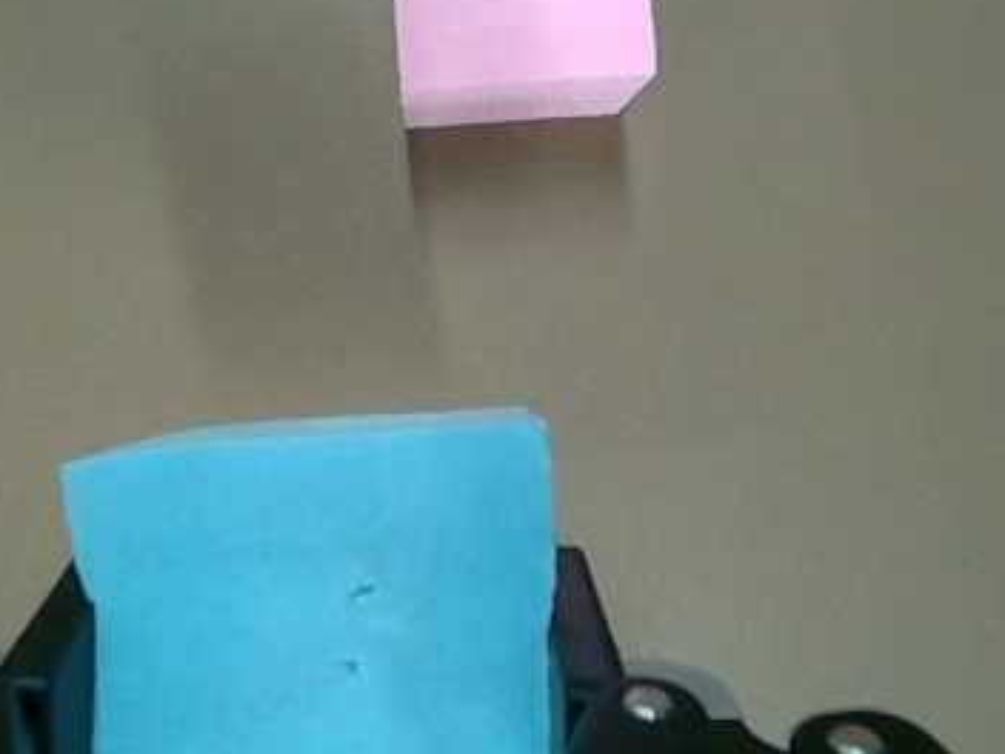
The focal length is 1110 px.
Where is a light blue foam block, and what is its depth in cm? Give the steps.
Position in the image: (324, 592)
Edge pixels: (97, 668), (545, 648)
Apparent size = √((545 - 97)² + (668 - 648)²) = 448 px
Physical size ≈ 5.5 cm
Distance = focal length × physical size / apparent size = 1110 × 5.5 / 448 = 13.6 cm
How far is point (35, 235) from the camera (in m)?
0.319
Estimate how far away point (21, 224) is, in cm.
31.9
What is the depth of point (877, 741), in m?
0.103
